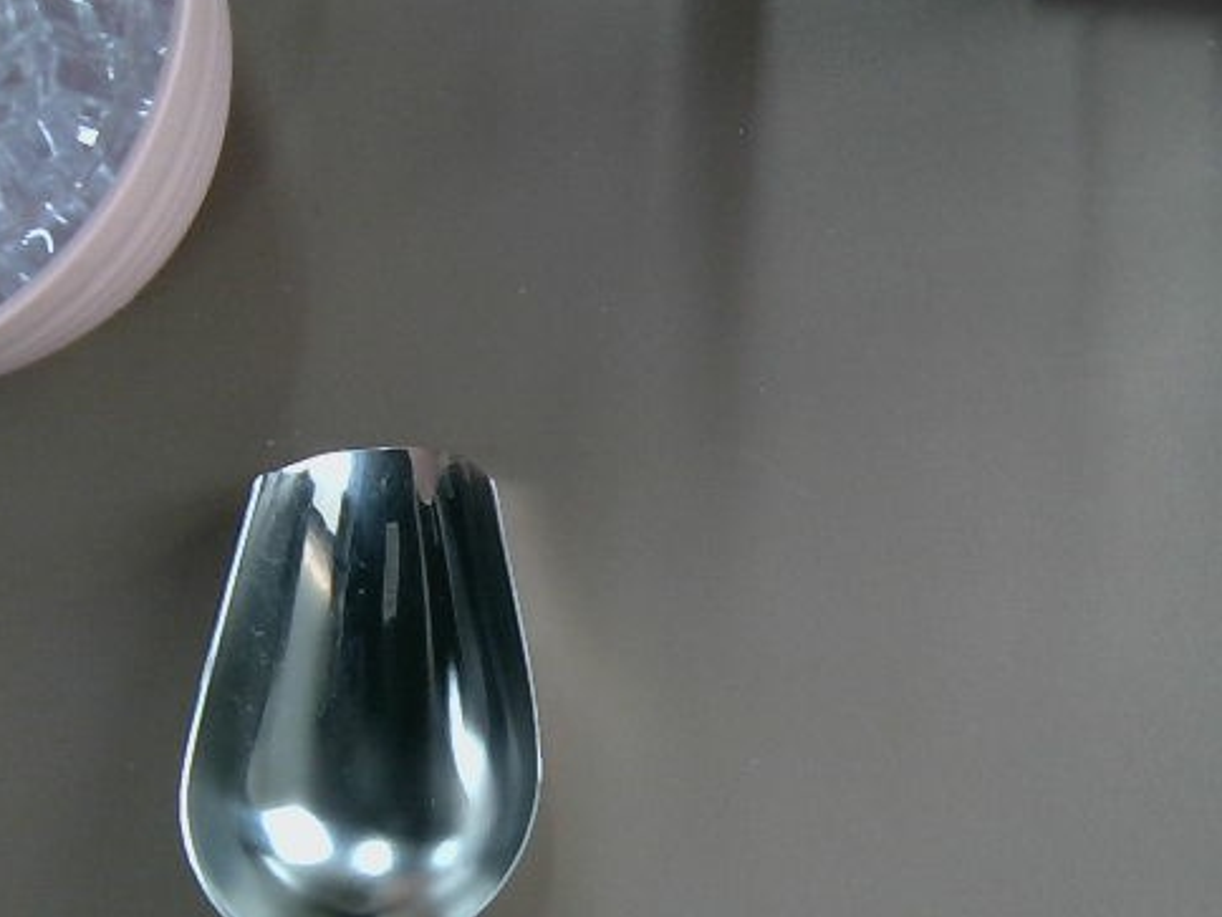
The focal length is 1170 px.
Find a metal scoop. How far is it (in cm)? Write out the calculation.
Pixel: (362, 761)
Opposite edges: (182, 784), (518, 855)
Size in pixels = √((518 − 182)² + (855 − 784)²) = 343 px
Physical size ≈ 9.5 cm
Distance = focal length × physical size / size in pixels = 1170 × 9.5 / 343 = 32.4 cm
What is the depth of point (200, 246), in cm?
35.8
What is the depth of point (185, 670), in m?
0.356
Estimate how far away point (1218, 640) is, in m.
0.365
